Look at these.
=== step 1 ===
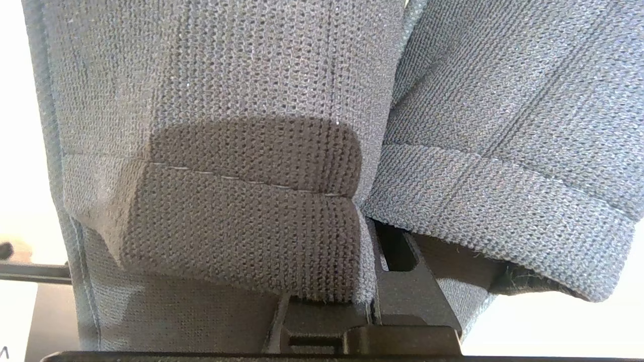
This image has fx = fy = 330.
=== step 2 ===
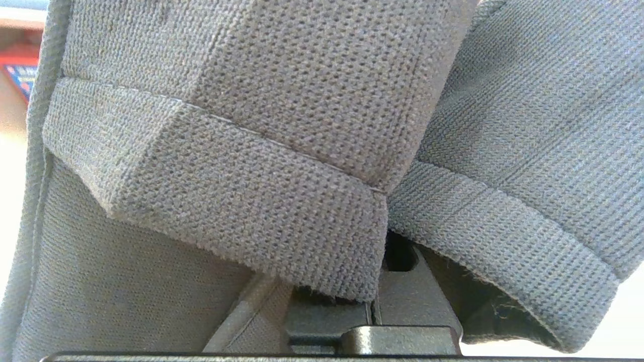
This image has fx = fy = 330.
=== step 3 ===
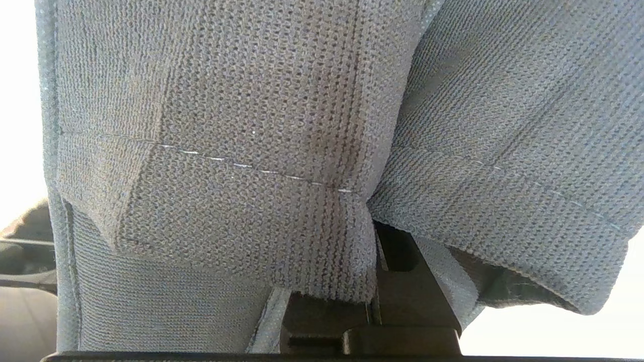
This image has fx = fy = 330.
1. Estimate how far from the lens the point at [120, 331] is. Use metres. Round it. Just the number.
0.10
